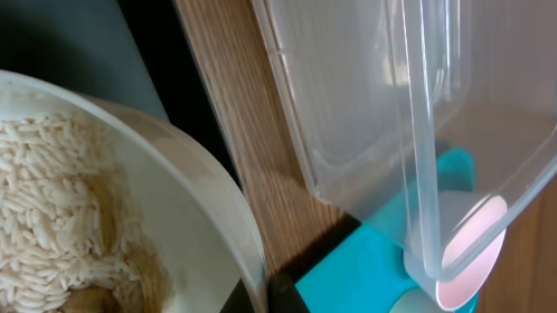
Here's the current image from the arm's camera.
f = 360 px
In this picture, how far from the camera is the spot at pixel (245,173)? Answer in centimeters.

Somewhere near 22.9 cm.

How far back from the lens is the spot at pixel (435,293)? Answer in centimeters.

Looks like 34.6 cm.

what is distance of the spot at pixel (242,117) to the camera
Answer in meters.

Its depth is about 0.217 m.

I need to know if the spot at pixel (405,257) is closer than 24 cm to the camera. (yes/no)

no

